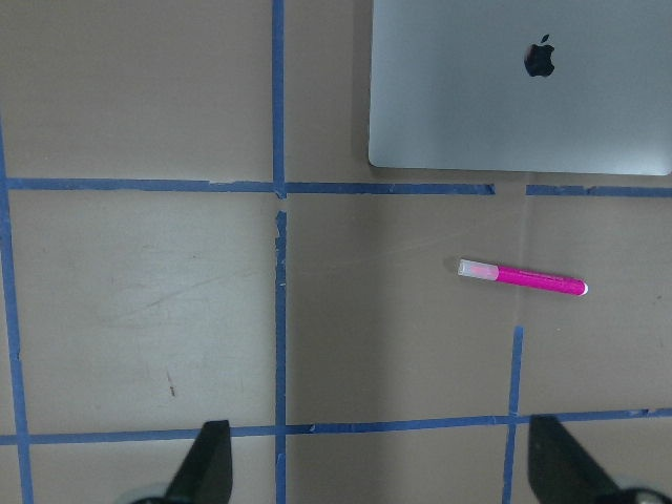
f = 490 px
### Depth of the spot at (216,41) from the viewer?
42 cm.

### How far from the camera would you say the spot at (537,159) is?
46 cm.

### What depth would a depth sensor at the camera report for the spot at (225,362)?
47 cm.

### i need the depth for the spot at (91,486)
47 cm.

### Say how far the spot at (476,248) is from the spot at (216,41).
30 cm.

